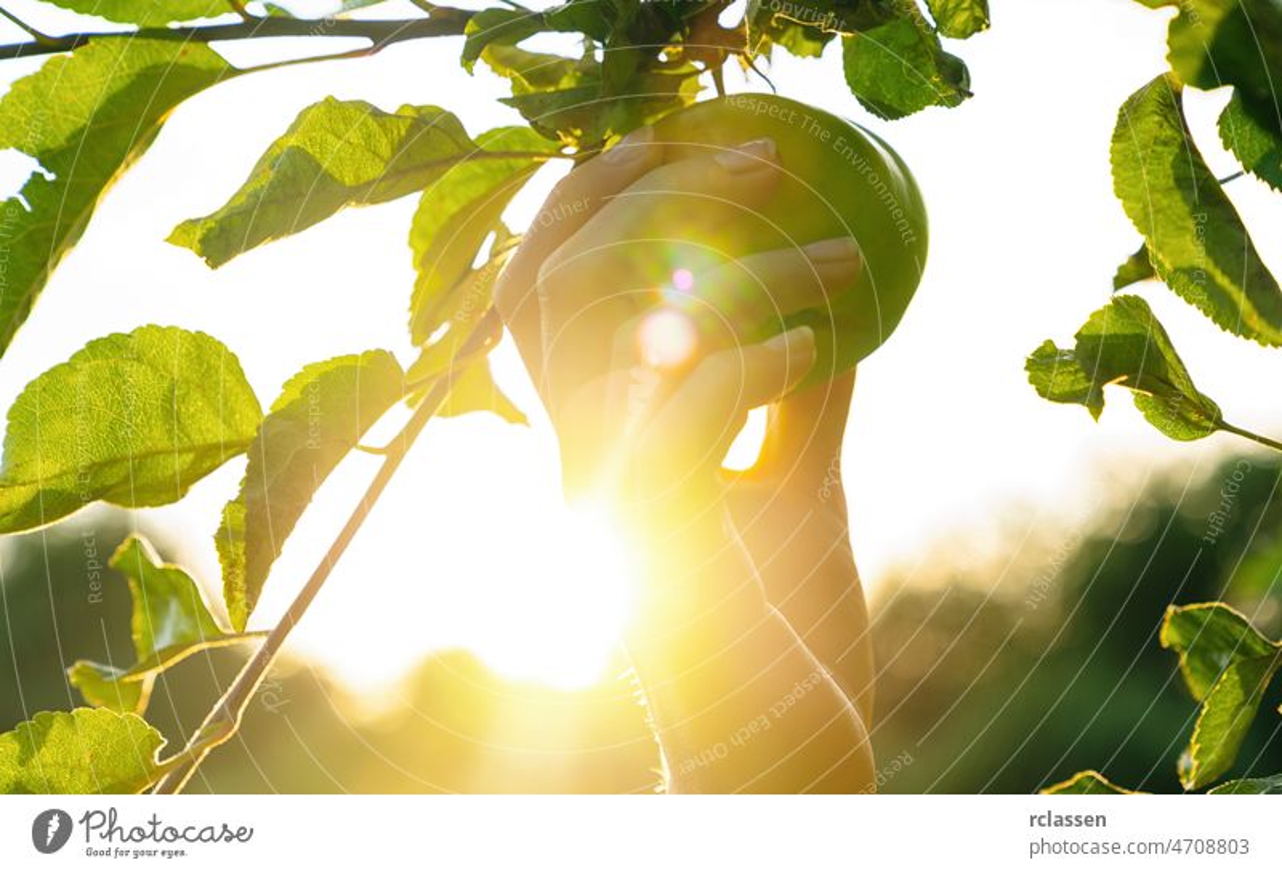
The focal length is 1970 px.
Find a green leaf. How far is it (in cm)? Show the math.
Pixel: (330, 172)
Endpoints: (170, 239), (455, 120)
Size in pixels = √((455 − 170)² + (239 − 120)²) = 309 px
Real size ≈ 7.8 cm
Distance = focal length × real size / size in pixels = 1970 × 7.8 / 309 = 49.7 cm
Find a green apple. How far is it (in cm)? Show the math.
Pixel: (819, 210)
Endpoints: (733, 95), (899, 316)
Size in pixels = √((899 − 733)² + (316 − 95)²) = 276 px
Real size ≈ 7.1 cm
Distance = focal length × real size / size in pixels = 1970 × 7.1 / 276 = 50.7 cm
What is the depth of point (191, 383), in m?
0.526
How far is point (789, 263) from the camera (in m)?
0.484
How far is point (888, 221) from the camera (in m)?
0.511
